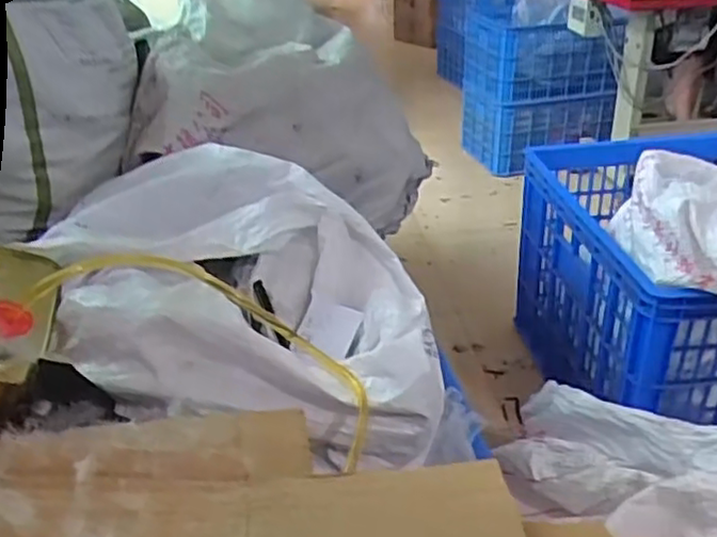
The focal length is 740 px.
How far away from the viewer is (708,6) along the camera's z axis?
2.198 metres

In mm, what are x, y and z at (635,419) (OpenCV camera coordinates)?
(456, 249, 1221)

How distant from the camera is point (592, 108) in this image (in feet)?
9.073

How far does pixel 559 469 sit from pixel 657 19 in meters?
1.559

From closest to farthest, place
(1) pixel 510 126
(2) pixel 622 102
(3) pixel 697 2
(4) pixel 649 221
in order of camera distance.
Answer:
(4) pixel 649 221, (3) pixel 697 2, (2) pixel 622 102, (1) pixel 510 126

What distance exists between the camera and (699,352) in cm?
129.8

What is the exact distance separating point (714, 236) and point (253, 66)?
77.8cm

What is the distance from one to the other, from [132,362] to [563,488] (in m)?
0.786

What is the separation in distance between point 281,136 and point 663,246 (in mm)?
662

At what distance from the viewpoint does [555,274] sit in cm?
170.2

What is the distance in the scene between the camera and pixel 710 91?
2.624 m

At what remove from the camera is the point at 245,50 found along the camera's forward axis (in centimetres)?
127.8

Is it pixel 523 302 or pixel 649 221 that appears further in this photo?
pixel 523 302

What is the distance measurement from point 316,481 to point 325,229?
1.260 feet

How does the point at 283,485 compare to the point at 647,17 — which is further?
the point at 647,17

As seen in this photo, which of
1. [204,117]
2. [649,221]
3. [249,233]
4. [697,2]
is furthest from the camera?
[697,2]

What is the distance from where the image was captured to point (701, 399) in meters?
1.357

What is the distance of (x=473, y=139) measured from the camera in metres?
2.887

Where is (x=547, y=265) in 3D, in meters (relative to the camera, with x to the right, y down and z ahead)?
(0.454, -0.006, 1.778)

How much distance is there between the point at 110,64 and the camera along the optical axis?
3.712 feet

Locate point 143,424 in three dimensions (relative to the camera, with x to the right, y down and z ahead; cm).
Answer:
(-19.0, 13.8, 65.6)

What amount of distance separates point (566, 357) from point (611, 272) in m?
0.338

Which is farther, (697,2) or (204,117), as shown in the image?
(697,2)
